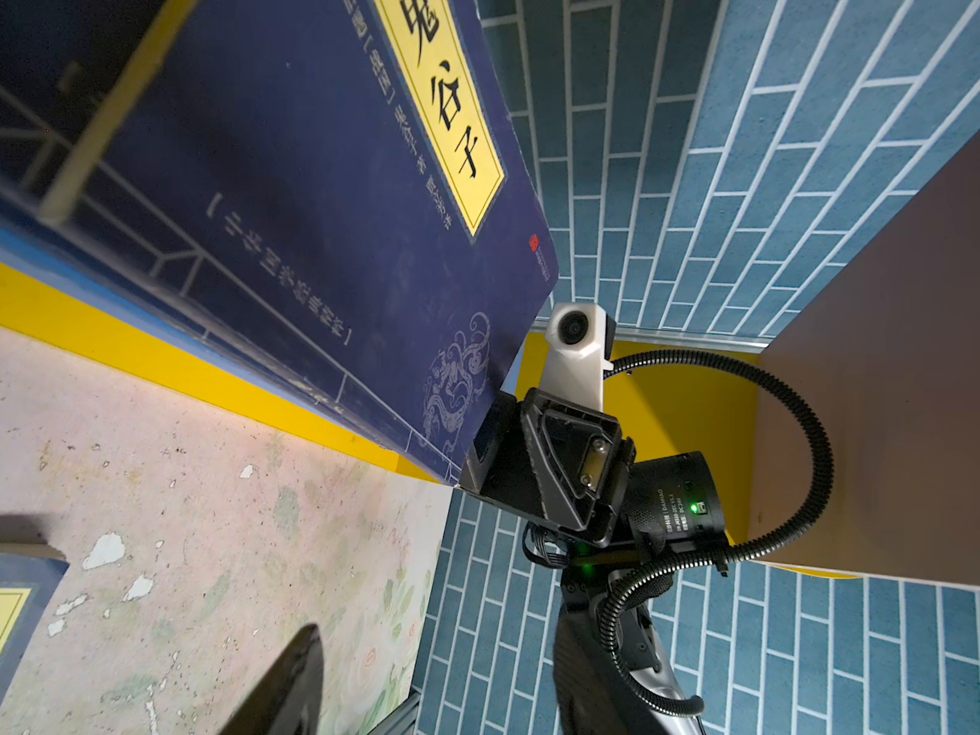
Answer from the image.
<question>How far must I push the gripper forward so the fingertips line up with the top book located at 288,182?
[1] 0.9 in
[2] 2.0 in</question>
<answer>[2] 2.0 in</answer>
<question>How far forward is the yellow label located at 435,57, measured from the fingertips along where the gripper points?
[1] 6.2 in
[2] 4.0 in</question>
<answer>[2] 4.0 in</answer>
<question>Which way, up or down in its own camera frame, should the end effector shift to point directly at the yellow label located at 435,57?
[1] down
[2] up</question>
<answer>[2] up</answer>
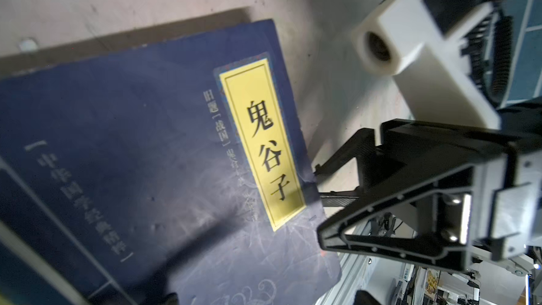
<question>How far must I push the gripper forward so the fingertips line up with the yellow label located at 248,84?
[1] 1.2 in
[2] 2.0 in
[3] 3.3 in</question>
<answer>[2] 2.0 in</answer>
<question>Which way, up or down in its own camera frame, should the end effector shift to point directly at the yellow label located at 248,84?
[1] up
[2] down</question>
<answer>[1] up</answer>
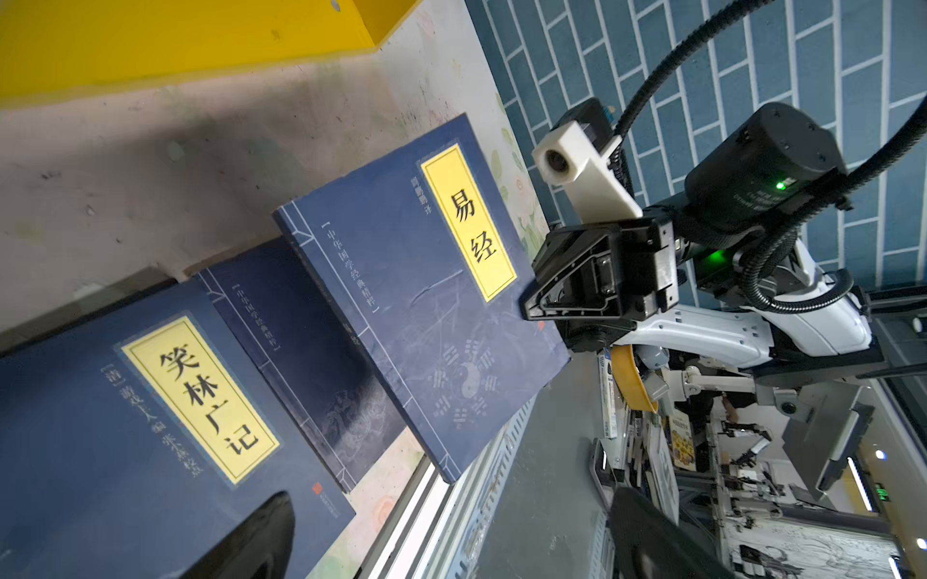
<question>How far must I push the gripper forward so the fingertips line up with the book located at 403,238?
[1] 8.9 in
[2] 4.8 in
[3] 2.6 in</question>
<answer>[2] 4.8 in</answer>
<question>Which way, up or down in its own camera frame, should the end effector shift to point directly at the book located at 403,238?
[1] up
[2] down</question>
<answer>[1] up</answer>
